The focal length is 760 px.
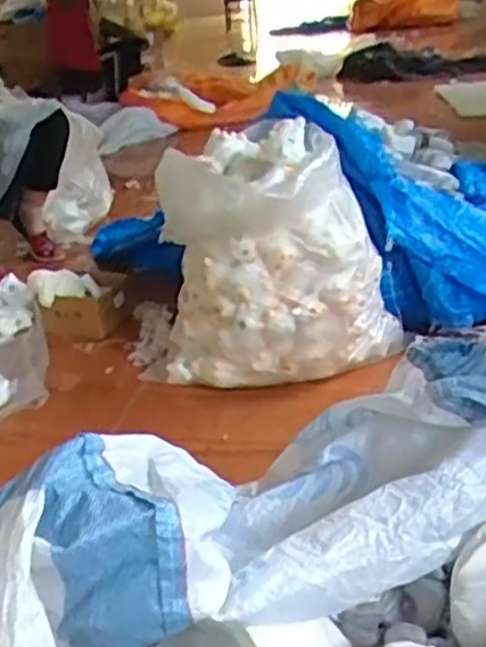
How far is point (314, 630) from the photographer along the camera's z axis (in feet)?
2.65

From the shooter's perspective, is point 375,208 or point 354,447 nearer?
point 354,447

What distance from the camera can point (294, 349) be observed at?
141.4cm

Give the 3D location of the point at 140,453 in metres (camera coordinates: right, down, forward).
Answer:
(-0.113, 0.143, 0.834)

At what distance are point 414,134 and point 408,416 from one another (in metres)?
1.96

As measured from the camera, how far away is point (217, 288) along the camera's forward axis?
1.39m

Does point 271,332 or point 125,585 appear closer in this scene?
point 125,585

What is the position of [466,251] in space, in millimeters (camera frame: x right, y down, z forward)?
(446, -143, 1532)

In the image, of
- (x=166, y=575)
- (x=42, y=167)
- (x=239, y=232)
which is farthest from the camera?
(x=42, y=167)

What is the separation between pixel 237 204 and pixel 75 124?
2.771 ft

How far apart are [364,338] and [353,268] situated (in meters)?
0.17

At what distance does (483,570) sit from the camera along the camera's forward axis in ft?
2.56

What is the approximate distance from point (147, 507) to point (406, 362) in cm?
52.0

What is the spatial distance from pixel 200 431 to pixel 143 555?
2.291 feet

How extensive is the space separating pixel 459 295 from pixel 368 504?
843 millimetres

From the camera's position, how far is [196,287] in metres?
1.42

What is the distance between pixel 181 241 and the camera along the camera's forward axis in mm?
1406

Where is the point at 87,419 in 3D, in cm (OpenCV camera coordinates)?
(-33.2, 20.4, 161.5)

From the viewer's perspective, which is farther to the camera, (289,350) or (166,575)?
(289,350)

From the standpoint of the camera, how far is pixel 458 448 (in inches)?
33.75

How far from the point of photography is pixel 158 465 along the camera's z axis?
825mm

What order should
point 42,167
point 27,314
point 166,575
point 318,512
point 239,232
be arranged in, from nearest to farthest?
point 166,575
point 318,512
point 239,232
point 27,314
point 42,167

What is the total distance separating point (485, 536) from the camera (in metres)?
0.78
